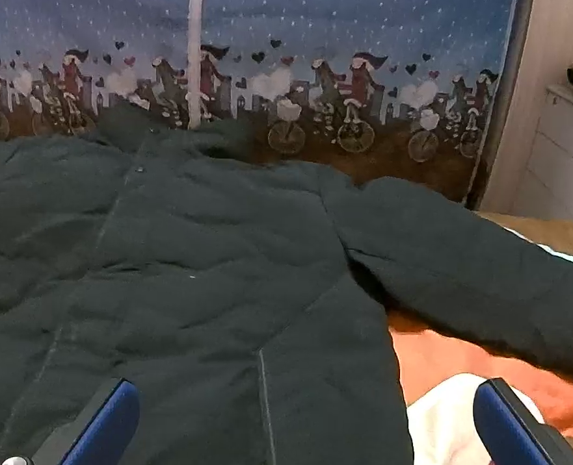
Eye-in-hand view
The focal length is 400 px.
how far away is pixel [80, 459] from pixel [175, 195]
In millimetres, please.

410

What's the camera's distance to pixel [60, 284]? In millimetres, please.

346

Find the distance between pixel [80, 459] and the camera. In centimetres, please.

7.0

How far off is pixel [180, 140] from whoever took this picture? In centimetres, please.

55.5

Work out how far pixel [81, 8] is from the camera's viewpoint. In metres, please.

0.786

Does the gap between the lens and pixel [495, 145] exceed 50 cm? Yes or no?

yes

